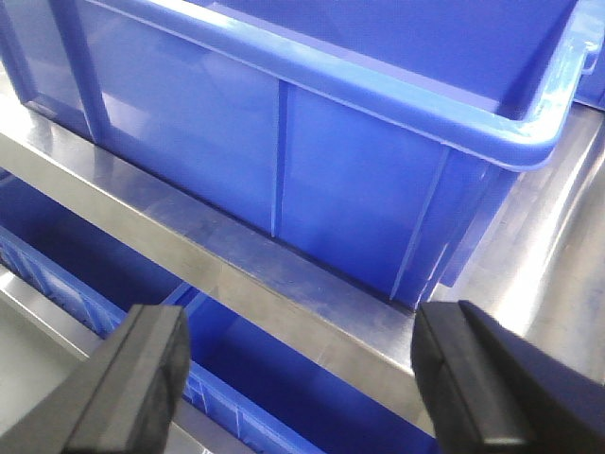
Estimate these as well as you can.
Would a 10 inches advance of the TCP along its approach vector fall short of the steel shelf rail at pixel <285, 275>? no
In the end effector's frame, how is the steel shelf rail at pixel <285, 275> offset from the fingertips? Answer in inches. Go 0.4 inches left, 3.5 inches down and 7.6 inches forward.
